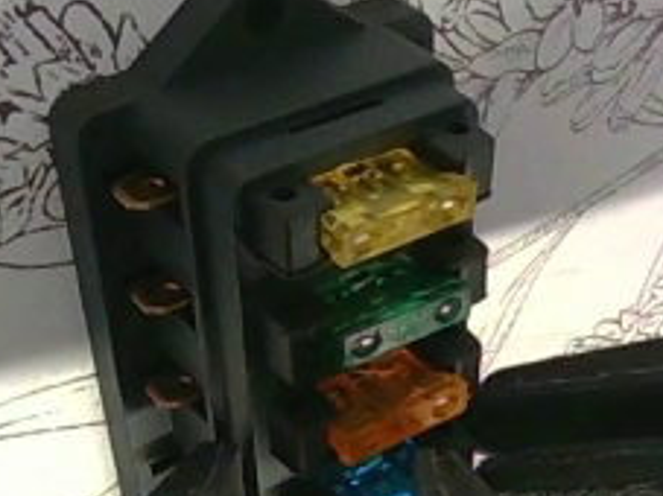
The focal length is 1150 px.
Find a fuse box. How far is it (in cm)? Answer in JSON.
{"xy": [273, 182], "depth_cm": 12.6}
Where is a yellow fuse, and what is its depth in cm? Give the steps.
Position in the image: (389, 196)
Edge pixels: (377, 158), (408, 240)
Size in pixels = √((408 - 377)² + (240 - 158)²) = 88 px
True size ≈ 1.0 cm
Distance = focal length × true size / size in pixels = 1150 × 1.0 / 88 = 13.1 cm
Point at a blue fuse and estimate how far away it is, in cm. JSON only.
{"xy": [372, 488], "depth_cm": 15.4}
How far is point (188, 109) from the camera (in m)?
0.131
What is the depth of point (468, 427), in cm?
16.3
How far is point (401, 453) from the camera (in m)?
0.156
